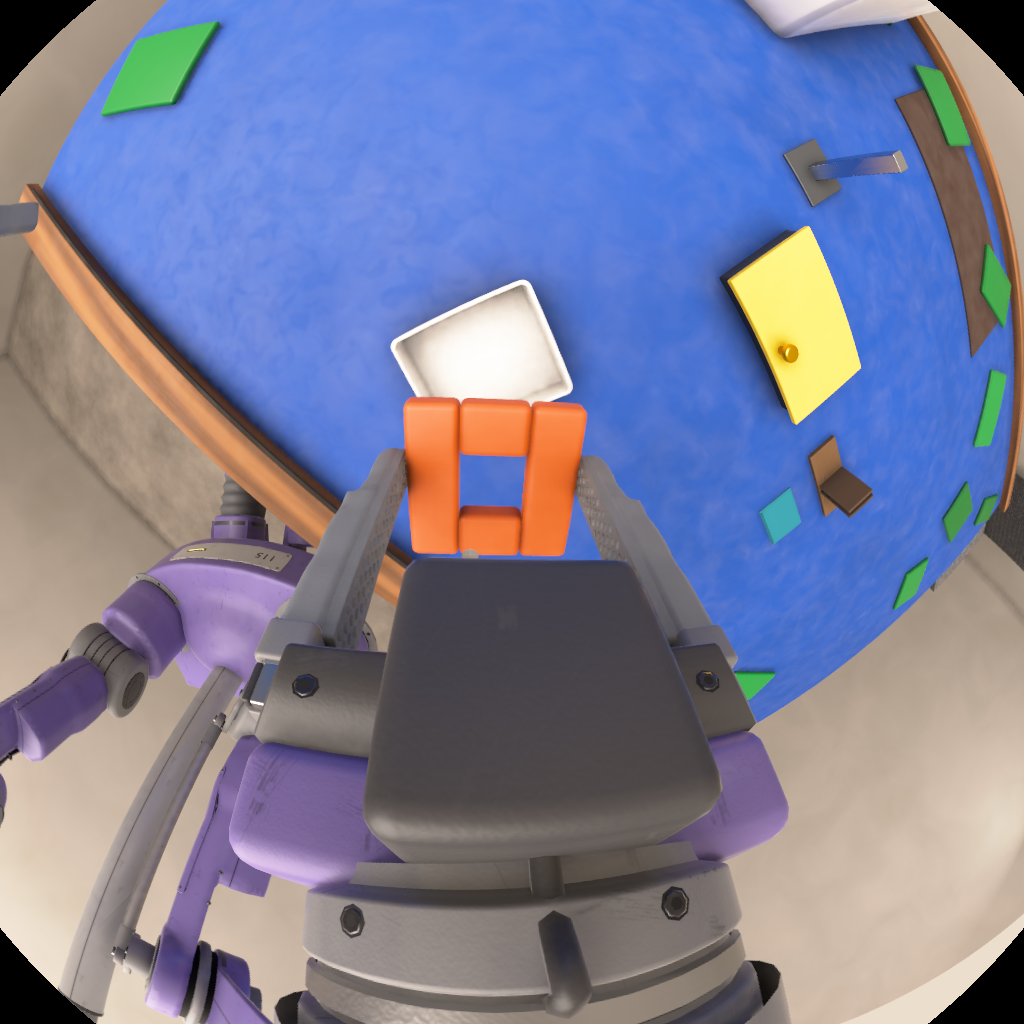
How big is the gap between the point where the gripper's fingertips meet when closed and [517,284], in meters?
0.21

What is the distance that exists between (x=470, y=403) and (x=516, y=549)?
0.07 metres

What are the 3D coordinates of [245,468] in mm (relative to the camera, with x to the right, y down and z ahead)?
(-292, -48, 367)

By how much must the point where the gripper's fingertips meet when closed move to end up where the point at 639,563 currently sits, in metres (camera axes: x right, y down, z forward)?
(0.043, 0.032, -0.063)

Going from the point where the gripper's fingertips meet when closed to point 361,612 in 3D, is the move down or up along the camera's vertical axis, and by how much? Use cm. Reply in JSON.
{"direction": "down", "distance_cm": 4.5}

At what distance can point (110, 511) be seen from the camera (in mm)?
1079

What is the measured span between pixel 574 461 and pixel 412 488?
0.222 feet

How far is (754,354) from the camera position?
0.36 meters

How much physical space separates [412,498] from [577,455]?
7.1 centimetres

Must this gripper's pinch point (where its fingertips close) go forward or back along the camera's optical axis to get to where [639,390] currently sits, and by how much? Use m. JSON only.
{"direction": "forward", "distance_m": 0.215}

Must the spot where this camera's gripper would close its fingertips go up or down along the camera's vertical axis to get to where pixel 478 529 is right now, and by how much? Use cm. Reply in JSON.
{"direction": "down", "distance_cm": 2.6}

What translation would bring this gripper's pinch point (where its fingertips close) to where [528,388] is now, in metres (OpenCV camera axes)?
(0.024, -0.101, 0.205)

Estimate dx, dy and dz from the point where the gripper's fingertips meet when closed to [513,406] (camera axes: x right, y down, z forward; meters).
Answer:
(0.009, -0.022, -0.020)

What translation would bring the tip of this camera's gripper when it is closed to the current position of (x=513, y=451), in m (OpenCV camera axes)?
(0.009, -0.006, -0.011)

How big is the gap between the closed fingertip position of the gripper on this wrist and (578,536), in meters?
0.32

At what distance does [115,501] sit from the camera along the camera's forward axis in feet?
3.67

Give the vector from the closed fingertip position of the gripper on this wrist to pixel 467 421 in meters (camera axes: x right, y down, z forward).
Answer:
(-0.009, -0.016, -0.019)

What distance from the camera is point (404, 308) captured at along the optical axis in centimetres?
32.6

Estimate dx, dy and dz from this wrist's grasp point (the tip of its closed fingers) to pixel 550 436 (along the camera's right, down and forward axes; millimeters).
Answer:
(23, -11, -14)

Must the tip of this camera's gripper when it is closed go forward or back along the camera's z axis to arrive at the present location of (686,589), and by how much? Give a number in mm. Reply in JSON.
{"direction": "back", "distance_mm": 72}
